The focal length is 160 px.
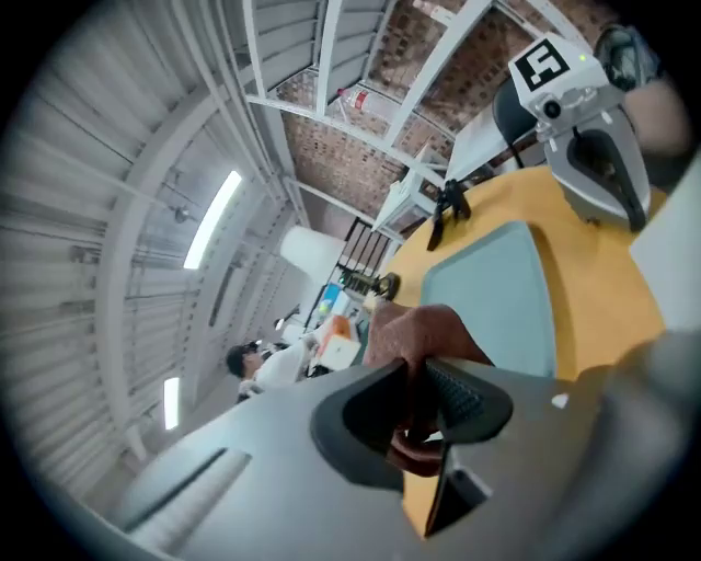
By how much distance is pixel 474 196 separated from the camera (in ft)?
1.06

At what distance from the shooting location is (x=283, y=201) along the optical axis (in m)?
3.61

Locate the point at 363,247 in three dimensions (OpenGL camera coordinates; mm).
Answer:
(177, 626, -3352)

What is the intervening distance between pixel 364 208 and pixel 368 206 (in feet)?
0.43

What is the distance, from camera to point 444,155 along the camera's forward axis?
1.17 m

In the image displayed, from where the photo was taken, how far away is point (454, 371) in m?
0.06

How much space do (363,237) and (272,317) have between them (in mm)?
3266

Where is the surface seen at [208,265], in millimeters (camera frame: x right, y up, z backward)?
(-2615, 212, -2407)

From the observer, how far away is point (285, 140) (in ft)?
6.09

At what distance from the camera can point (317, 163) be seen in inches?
85.68

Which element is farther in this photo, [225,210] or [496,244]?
[225,210]

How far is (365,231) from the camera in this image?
325.5 centimetres

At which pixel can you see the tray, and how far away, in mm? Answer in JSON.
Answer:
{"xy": [500, 296], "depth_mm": 187}

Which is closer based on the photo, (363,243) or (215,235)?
(215,235)

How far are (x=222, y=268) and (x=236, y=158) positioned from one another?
1865mm

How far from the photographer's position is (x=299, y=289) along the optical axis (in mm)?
4385

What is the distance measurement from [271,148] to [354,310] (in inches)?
106.19

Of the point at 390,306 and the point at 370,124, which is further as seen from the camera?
the point at 370,124

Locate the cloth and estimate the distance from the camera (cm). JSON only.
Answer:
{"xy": [422, 334], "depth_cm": 8.9}
